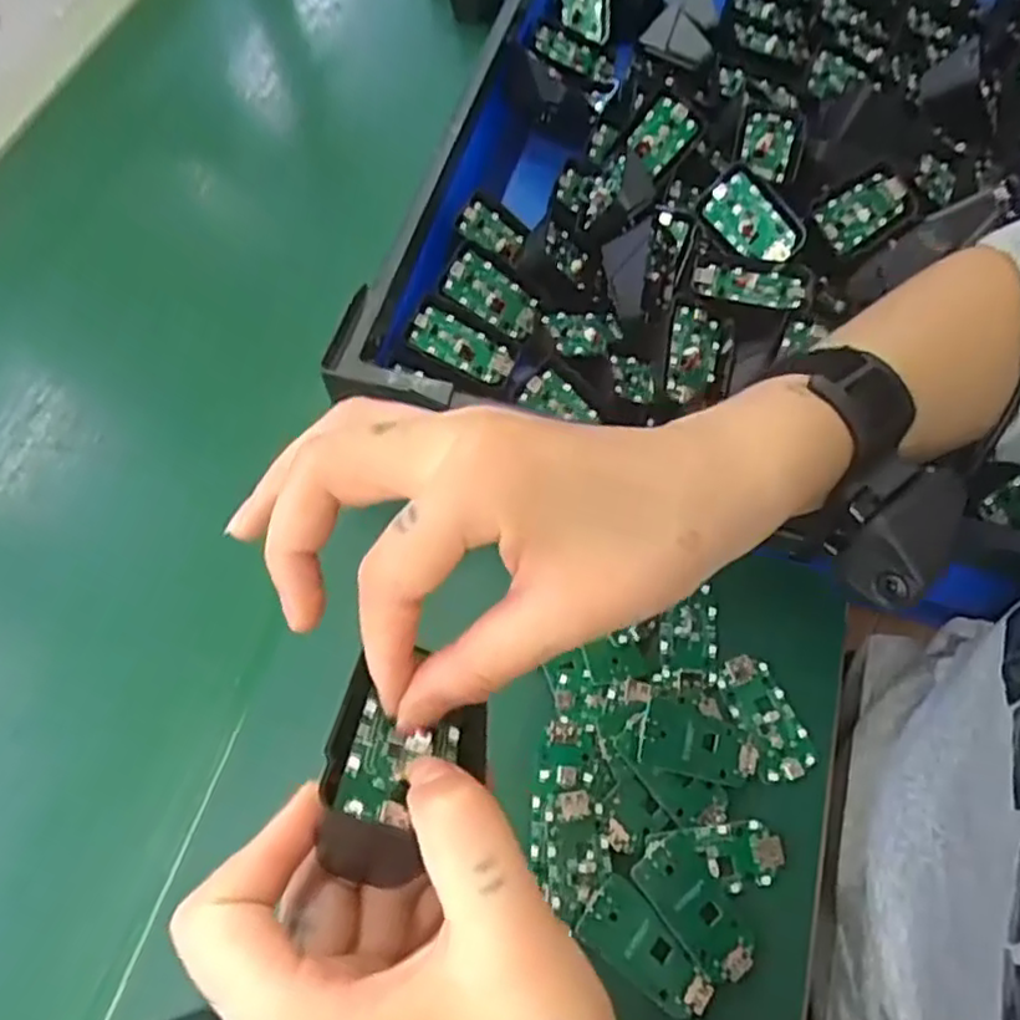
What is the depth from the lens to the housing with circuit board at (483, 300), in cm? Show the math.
Opposite edges: (448, 267), (535, 323)
Physical size parallel to the image plane ~ 6.5 cm
Size in the image = sqrt((535 - 448)**2 + (323 - 267)**2) = 103 px
Focal length ~ 760 px
Depth = focal length * physical size / size in the image = 760 * 6.5 / 103 = 48.0 cm
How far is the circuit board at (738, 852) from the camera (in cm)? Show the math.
Opposite edges: (698, 852), (780, 837)
Physical size parallel to the image plane ~ 4.0 cm
Size in the image = sqrt((780 - 698)**2 + (852 - 837)**2) = 83 px
Depth = focal length * physical size / size in the image = 760 * 4.0 / 83 = 36.6 cm
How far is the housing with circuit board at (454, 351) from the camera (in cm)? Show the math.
Opposite edges: (412, 323), (510, 371)
Physical size parallel to the image plane ~ 6.7 cm
Size in the image = sqrt((510 - 412)**2 + (371 - 323)**2) = 109 px
Depth = focal length * physical size / size in the image = 760 * 6.7 / 109 = 46.7 cm
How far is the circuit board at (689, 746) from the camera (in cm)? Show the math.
Opposite edges: (641, 726), (758, 755)
Physical size parallel to the image plane ~ 6.0 cm
Size in the image = sqrt((758 - 641)**2 + (755 - 726)**2) = 121 px
Depth = focal length * physical size / size in the image = 760 * 6.0 / 121 = 37.7 cm
